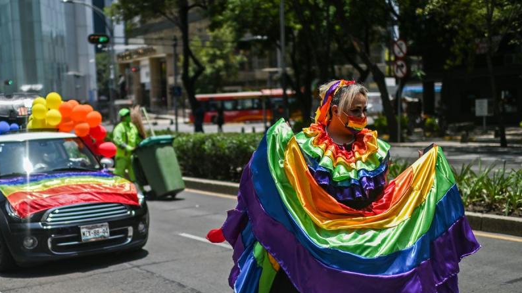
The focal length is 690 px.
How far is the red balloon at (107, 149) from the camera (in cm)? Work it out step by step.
Endpoints: (97, 149), (116, 149)
Actual size ≈ 27.8 cm
Size in the image = 116 - 97 = 19 px
Depth = focal length · actual size / size in the image = 690 · 27.8 / 19 = 1009.6 cm
